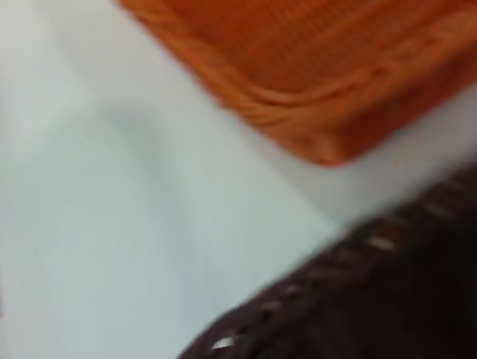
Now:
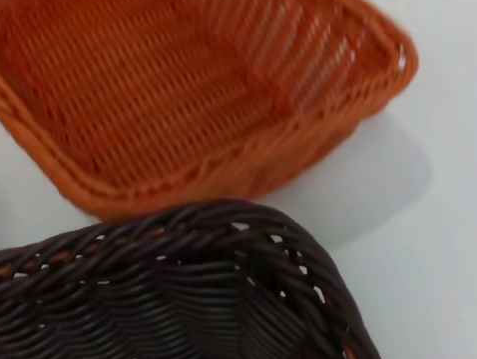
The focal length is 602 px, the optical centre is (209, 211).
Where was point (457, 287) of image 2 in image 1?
out of view
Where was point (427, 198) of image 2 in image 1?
out of view
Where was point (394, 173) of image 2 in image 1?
out of view
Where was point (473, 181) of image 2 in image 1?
out of view
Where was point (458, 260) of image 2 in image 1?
out of view
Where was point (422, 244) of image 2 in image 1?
out of view
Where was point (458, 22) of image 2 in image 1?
out of view
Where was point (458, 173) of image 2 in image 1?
out of view
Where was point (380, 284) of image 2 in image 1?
out of view
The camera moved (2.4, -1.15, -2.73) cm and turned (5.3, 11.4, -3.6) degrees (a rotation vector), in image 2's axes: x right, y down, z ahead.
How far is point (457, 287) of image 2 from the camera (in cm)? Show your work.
In image 1: out of view, so can't triangulate
Depth ≈ 33.2 cm
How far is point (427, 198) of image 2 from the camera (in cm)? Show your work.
In image 1: out of view, so can't triangulate
Depth ≈ 36.4 cm
